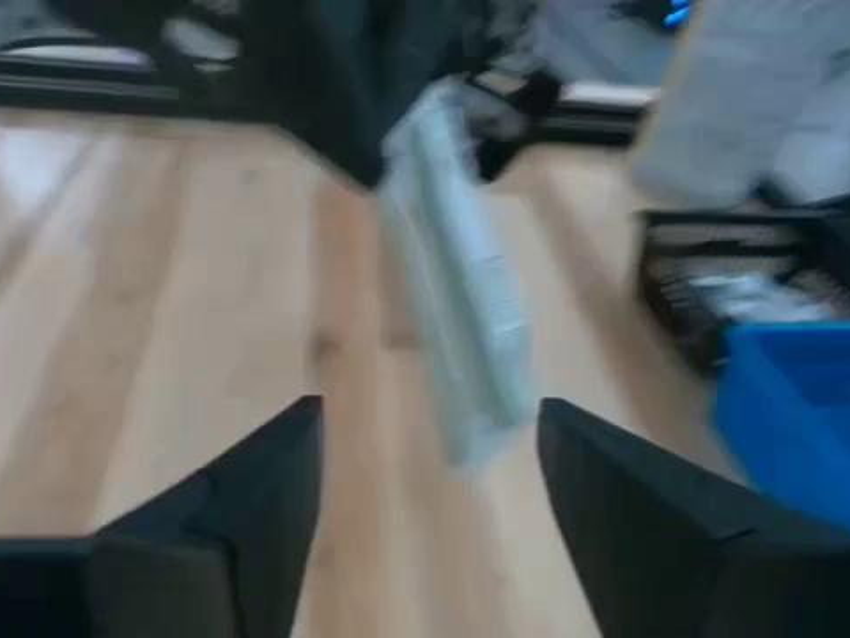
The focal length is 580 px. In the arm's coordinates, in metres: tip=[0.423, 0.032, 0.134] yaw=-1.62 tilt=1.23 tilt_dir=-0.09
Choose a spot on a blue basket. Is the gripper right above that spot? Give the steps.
Blue basket: pixel (831, 387)
Spot straight below the gripper: below the picture
Gap right in the picture ≈ 0.261 m
Gap up in the picture ≈ 0.152 m
Picture right, in the arm's axes = (cos(yaw), sin(yaw)) = (cos(-1.62), sin(-1.62)) = (-0.049, -0.999)
Picture up, in the arm's axes = (-sin(yaw), cos(yaw)) = (0.999, -0.049)
Move = gap right * picture right + gap up * picture up = 0.261 * (-0.049, -0.999) + 0.152 * (0.999, -0.049) = (0.139, -0.268) m
Goal = tip + move = (0.423, 0.032) + (0.139, -0.268) = (0.562, -0.236) m
Length of the move = sqrt(0.139^2 + (-0.268)^2) = 0.302 m
Lined up (within 0.02 m)? 0.302 >= 0.02, so no
